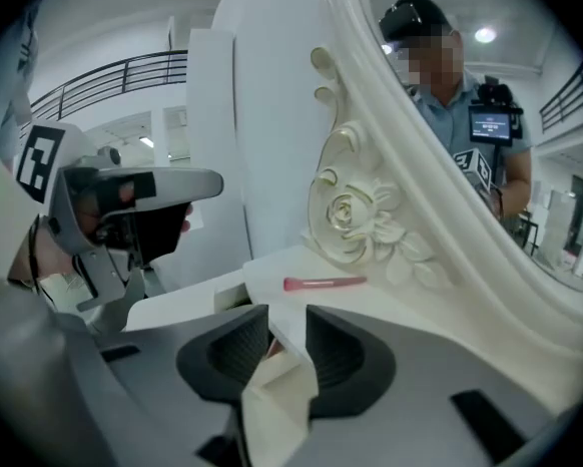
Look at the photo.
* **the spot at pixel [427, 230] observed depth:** 5 inches.
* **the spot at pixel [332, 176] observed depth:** 8 inches.
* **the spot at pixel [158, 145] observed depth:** 68 inches.
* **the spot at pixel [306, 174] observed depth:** 13 inches.
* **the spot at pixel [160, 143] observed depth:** 68 inches.
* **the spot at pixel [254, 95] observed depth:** 16 inches.
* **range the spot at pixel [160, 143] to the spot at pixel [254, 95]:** 101 inches.
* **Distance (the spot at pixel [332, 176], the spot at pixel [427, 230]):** 5 inches.
